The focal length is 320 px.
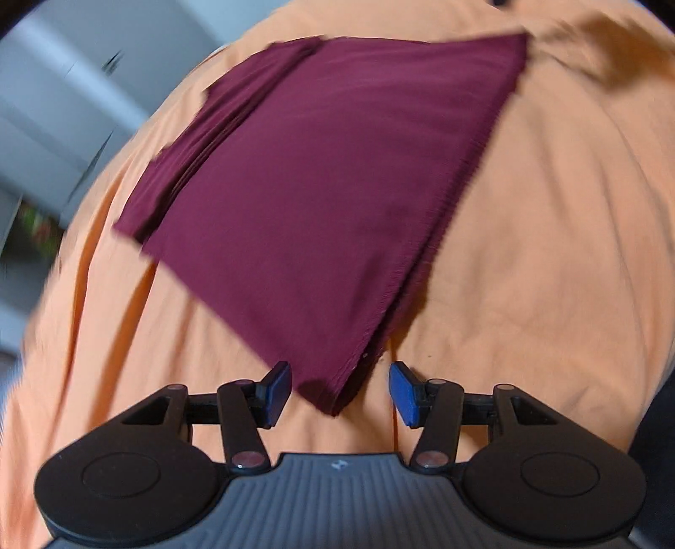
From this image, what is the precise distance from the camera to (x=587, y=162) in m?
0.159

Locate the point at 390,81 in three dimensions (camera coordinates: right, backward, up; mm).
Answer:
(49, -259, 210)

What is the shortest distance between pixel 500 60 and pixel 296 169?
0.774 ft

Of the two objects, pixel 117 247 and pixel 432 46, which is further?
pixel 117 247

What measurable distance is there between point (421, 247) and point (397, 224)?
2.4 centimetres

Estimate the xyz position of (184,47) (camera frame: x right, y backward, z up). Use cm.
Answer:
(-128.2, -173.1, 200.7)

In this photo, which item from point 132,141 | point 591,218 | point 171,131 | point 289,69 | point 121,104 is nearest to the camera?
point 591,218

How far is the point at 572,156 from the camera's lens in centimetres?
16.6

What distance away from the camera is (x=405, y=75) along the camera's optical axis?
0.841 ft

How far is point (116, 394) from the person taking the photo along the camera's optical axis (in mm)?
284

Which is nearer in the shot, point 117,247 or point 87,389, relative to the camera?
point 87,389

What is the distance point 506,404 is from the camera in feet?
0.272

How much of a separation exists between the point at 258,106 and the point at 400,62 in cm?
20.5

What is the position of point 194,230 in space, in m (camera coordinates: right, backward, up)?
(-0.155, -0.303, 0.066)

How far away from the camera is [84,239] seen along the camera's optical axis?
47.6 centimetres

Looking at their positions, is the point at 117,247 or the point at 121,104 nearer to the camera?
the point at 117,247

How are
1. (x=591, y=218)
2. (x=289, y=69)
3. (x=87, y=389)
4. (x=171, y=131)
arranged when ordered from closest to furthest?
1. (x=591, y=218)
2. (x=87, y=389)
3. (x=289, y=69)
4. (x=171, y=131)

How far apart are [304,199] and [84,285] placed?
487mm

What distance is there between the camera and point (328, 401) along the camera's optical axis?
0.182 meters

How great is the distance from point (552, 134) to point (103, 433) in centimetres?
29.9

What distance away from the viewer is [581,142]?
0.164m

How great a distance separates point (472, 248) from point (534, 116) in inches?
5.38

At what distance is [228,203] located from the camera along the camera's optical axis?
11.42 inches
